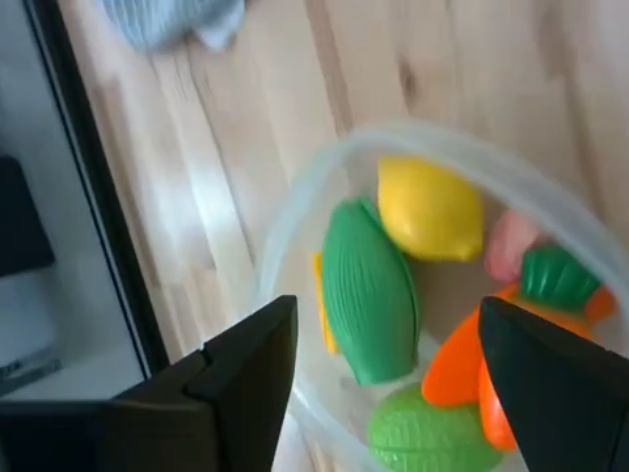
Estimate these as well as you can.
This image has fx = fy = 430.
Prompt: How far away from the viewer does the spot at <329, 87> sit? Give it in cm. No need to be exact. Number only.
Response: 26

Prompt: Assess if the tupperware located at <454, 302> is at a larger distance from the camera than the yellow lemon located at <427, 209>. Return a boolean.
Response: True

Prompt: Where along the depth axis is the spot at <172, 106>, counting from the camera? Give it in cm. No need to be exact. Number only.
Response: 35

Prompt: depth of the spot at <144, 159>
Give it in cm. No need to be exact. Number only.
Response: 39

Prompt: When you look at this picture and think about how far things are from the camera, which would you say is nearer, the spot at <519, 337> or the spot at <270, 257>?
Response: spot at <519, 337>

